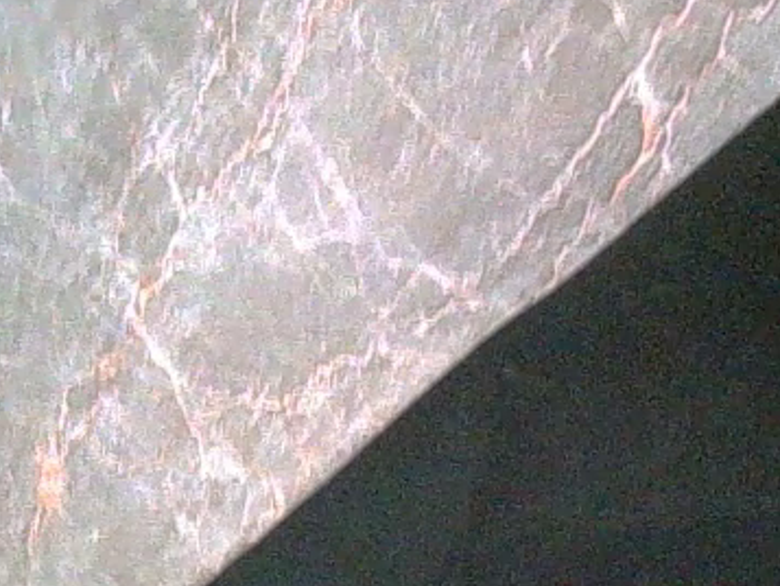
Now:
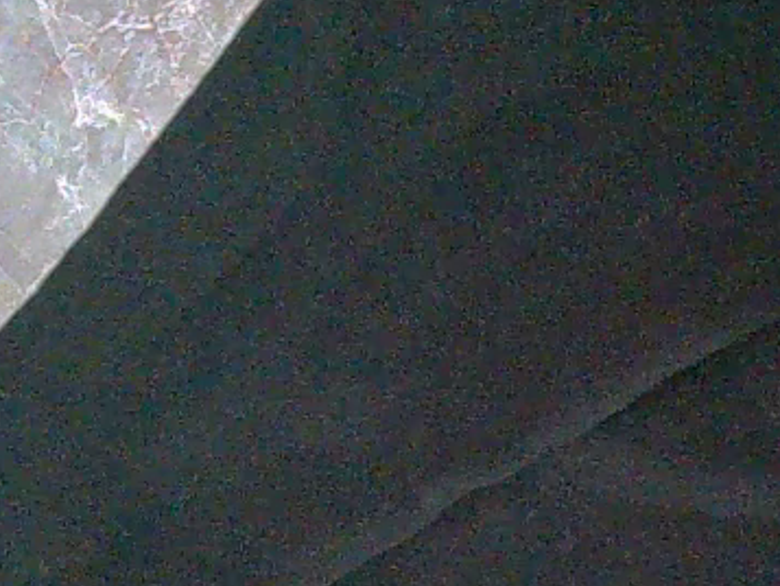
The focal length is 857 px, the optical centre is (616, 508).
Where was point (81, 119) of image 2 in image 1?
[206, 472]
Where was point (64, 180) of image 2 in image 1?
[184, 520]
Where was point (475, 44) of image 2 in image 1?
[601, 470]
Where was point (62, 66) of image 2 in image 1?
[190, 427]
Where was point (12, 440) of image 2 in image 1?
out of view
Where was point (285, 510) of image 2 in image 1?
out of view
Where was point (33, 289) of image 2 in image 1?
out of view
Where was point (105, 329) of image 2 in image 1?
out of view
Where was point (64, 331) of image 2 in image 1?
out of view
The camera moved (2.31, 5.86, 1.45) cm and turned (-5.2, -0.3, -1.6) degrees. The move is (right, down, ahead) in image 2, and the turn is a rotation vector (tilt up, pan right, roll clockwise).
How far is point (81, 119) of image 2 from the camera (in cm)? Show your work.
Match in image 1: (206, 472)
Lens distortion: small
Without the rotation = (206, 472) rotated by (5.2, 0.3, 1.6) degrees = (210, 382)
Shift in y = 382 − 119 = 263 px
Pixels from centre = 382 − 508 = -126 px
Depth = (focal length × move down − pixels from centre × move ahead) / shift = (857 × 5.86 − (-126) × 1.45) / 263 = (5022.02 − (-182.7)) / 263 = 5204.72 / 263 = 19.8 cm
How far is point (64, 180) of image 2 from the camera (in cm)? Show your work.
Match in image 1: (184, 520)
Lens distortion: small
Without the rotation = (184, 520) rotated by (5.2, 0.3, 1.6) degrees = (189, 430)
Shift in y = 430 − 180 = 250 px
Pixels from centre = 430 − 508 = -78 px
Depth = (focal length × move down − pixels from centre × move ahead) / shift = (857 × 5.86 − (-78) × 1.45) / 250 = (5022.02 − (-113.1)) / 250 = 5135.12 / 250 = 20.5 cm
